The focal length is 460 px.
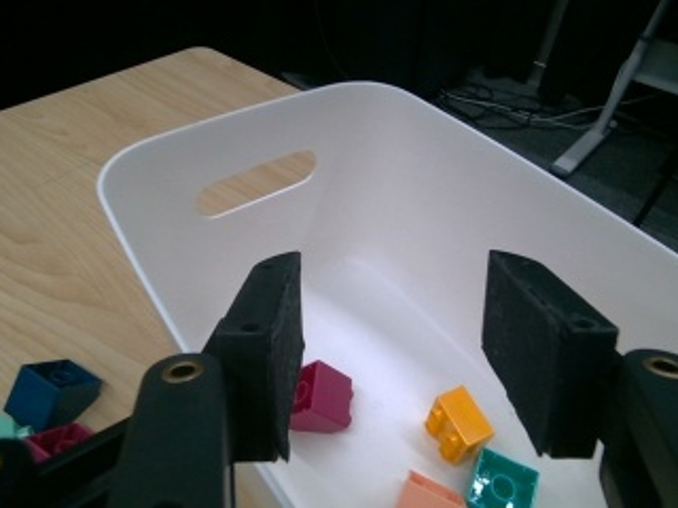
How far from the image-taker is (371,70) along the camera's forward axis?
1566mm

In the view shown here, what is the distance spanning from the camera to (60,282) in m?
0.349

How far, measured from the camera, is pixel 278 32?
4.891ft

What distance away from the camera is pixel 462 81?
2110 mm

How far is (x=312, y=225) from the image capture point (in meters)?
0.335

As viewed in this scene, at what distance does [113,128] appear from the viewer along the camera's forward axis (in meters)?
0.495

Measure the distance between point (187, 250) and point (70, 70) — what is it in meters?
0.938

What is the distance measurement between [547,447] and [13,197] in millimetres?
471

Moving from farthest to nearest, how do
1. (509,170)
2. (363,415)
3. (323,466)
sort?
(363,415), (323,466), (509,170)

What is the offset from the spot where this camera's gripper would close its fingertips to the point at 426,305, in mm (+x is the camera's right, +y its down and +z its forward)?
(51, 29, 220)

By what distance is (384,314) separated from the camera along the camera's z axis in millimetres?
335

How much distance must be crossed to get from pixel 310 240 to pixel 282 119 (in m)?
0.102

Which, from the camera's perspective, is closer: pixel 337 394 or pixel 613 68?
pixel 337 394

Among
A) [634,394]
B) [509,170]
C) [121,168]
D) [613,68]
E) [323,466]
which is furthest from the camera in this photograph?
[613,68]

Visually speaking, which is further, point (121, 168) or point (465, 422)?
point (465, 422)

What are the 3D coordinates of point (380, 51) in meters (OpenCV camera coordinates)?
(0.138, -0.668, 1.513)

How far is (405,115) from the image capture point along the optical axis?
27.7 cm

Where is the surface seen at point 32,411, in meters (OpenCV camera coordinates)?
(-0.169, 0.088, 0.258)

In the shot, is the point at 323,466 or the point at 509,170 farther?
the point at 323,466

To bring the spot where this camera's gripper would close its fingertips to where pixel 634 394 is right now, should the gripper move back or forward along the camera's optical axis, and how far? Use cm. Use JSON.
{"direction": "back", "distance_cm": 5.0}

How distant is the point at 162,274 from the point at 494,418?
21.7 cm

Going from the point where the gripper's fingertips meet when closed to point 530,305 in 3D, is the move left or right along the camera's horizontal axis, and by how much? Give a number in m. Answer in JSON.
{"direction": "right", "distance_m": 0.021}

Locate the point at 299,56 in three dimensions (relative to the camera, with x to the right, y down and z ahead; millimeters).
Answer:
(-134, -683, 1588)

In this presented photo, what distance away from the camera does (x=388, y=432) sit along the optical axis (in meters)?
0.275

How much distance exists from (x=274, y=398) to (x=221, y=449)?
0.020 meters

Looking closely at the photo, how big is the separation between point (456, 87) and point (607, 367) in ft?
7.184

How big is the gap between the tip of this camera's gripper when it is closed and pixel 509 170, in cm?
15.7
